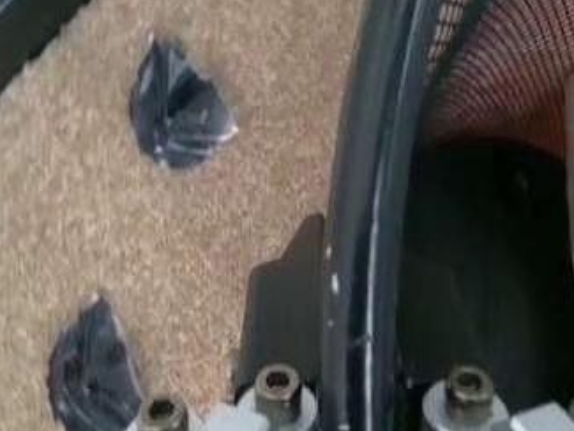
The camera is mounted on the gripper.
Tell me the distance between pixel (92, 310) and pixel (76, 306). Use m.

0.010 metres or so.

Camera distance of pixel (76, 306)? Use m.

I'd say 0.321 metres.

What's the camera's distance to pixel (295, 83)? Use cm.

Looks like 34.3 centimetres.

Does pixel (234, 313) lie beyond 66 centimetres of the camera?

no

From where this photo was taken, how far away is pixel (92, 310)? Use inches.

12.6 inches, roughly.

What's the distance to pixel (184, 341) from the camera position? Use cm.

32.2 centimetres.

